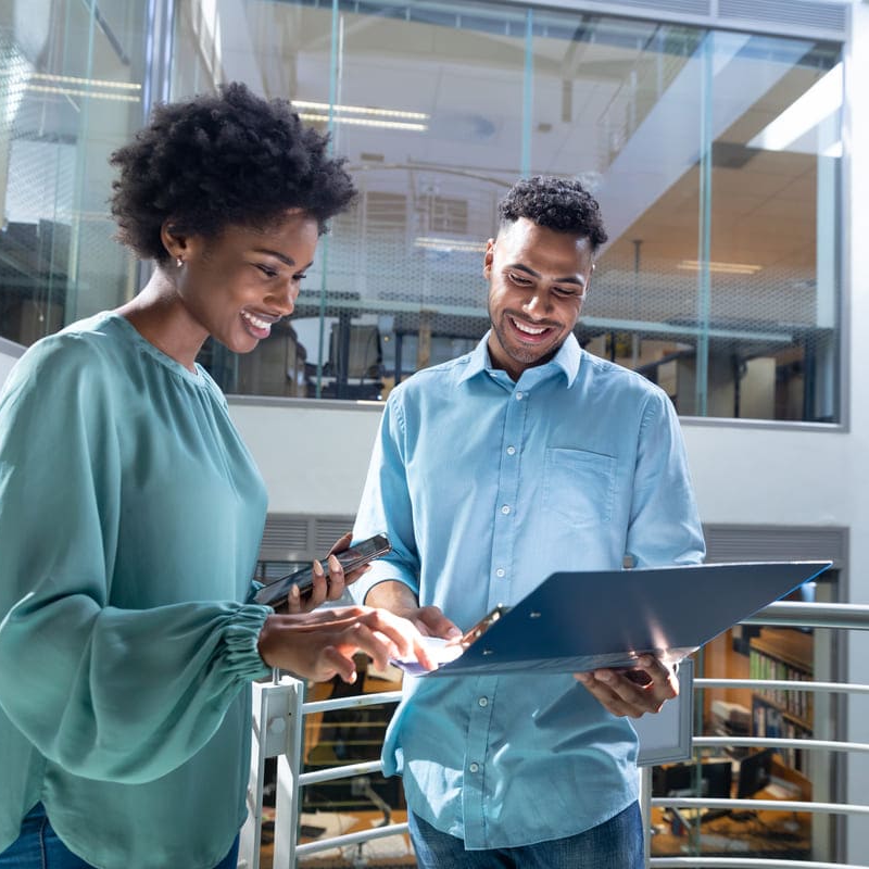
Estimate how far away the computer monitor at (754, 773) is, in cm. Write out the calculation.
Endpoints: (756, 752), (752, 798)
Real span ≈ 31.6 cm
Span in the image = √((756 − 752)² + (798 − 752)²) = 46 px
Focal length ≈ 940 px
Distance from the camera = focal length × real span / span in the image = 940 × 31.6 / 46 = 645.7 cm
